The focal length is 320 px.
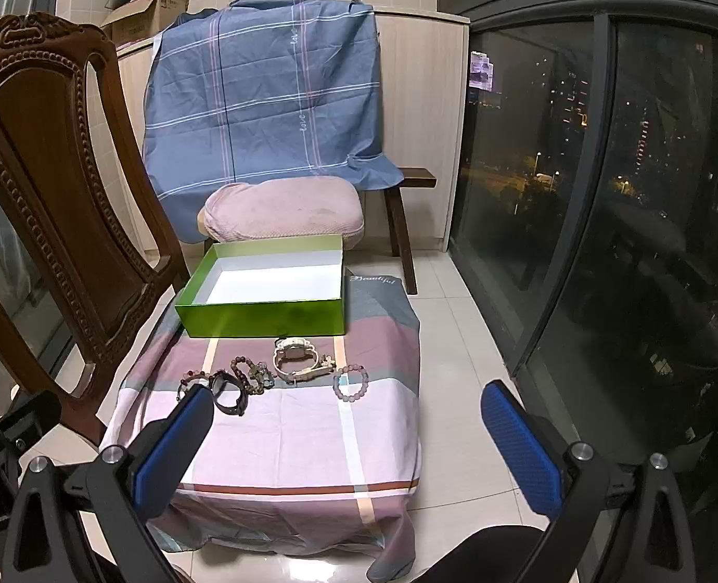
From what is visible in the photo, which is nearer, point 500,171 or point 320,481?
point 320,481

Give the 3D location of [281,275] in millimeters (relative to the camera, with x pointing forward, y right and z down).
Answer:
(619, -152, -31)

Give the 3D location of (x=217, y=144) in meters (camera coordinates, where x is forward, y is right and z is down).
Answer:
(1.046, -0.535, -0.562)

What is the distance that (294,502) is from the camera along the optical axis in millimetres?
289

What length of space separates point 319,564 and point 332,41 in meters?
1.54

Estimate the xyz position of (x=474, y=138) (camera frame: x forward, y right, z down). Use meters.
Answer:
(1.154, 0.481, -0.630)

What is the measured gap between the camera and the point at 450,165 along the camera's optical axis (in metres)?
1.26

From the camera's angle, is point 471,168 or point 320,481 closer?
point 320,481

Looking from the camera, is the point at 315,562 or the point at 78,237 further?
the point at 315,562

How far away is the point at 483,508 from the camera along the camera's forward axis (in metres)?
0.60

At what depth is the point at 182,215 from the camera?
1.03 m

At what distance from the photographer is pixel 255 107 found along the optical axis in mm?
1013

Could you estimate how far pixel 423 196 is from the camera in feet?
4.42

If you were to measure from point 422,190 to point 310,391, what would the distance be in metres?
1.14

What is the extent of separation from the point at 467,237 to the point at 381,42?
0.90 metres

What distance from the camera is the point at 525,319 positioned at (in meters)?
0.90

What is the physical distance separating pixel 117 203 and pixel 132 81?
584 mm

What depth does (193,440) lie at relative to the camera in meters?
0.09

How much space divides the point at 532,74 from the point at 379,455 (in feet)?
3.36

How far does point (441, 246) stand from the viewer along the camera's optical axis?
59.58 inches

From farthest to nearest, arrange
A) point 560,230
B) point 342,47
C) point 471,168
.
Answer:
point 471,168
point 342,47
point 560,230

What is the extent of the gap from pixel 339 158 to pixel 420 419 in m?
0.95

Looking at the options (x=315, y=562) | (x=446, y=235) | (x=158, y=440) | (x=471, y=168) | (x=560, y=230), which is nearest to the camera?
(x=158, y=440)
